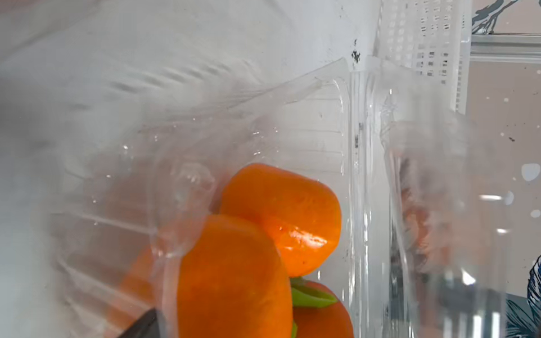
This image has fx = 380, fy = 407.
Measured from the camera, the closer of the spot at pixel (301,258) and the spot at pixel (23,213) is the spot at pixel (23,213).
Measured from the camera, the closer of the spot at pixel (433,38) and the spot at pixel (52,158) is the spot at pixel (52,158).
Measured from the camera, the closer of the spot at pixel (416,52) and the spot at pixel (535,6) is the spot at pixel (416,52).
